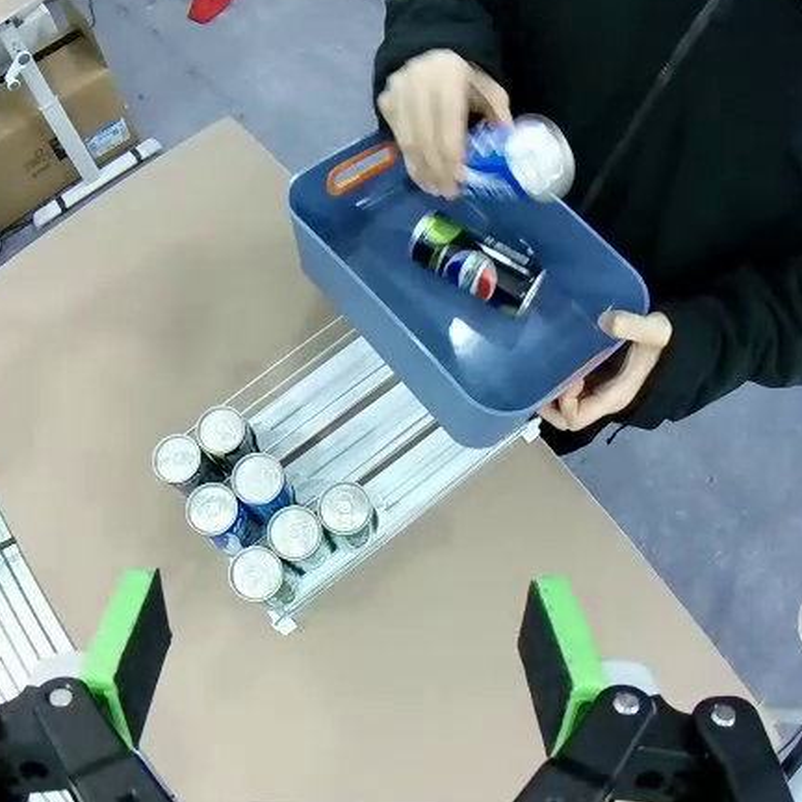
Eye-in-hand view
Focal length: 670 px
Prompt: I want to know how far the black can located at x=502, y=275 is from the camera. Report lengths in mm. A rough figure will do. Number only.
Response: 569

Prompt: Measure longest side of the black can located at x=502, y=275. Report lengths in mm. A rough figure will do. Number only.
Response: 124

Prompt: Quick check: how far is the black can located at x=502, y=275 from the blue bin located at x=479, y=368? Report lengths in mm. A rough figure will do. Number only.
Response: 86

